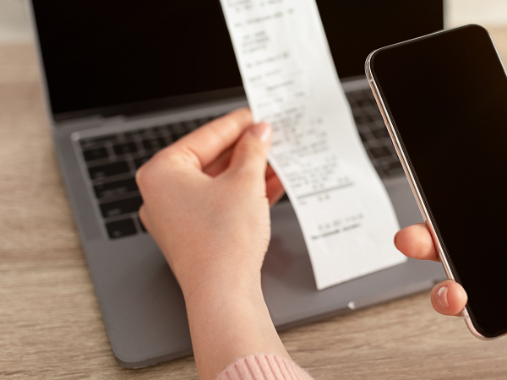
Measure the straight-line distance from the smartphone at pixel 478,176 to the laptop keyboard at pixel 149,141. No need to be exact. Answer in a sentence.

The direct distance between the smartphone at pixel 478,176 and the laptop keyboard at pixel 149,141 works out to 9 in.

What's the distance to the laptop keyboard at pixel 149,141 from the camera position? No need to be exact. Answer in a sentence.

The camera is separated from the laptop keyboard at pixel 149,141 by 23 in.

